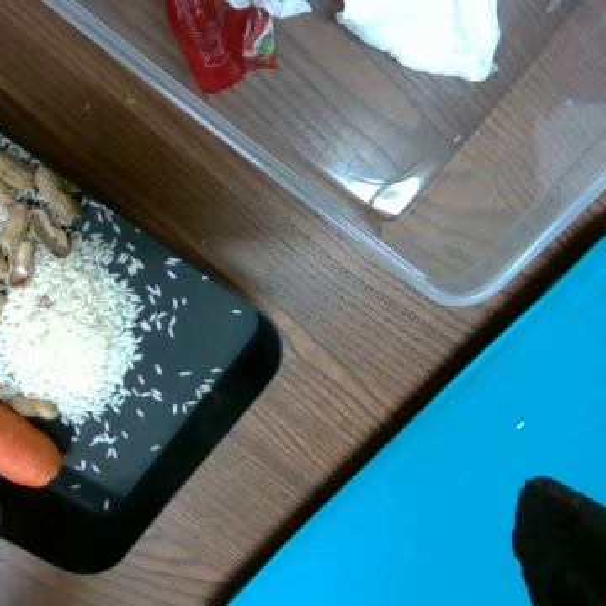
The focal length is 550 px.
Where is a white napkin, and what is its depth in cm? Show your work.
Location: (436, 34)
Edges: (364, 41), (497, 41)
Apparent span = 497 - 364 = 133 px
True span ≈ 6.3 cm
Depth = focal length * true span / apparent span = 550 * 6.3 / 133 = 26.1 cm
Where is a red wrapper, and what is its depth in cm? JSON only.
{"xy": [224, 34], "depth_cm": 22.4}
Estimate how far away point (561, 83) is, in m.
0.269
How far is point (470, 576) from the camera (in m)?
0.365
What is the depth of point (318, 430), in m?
0.328
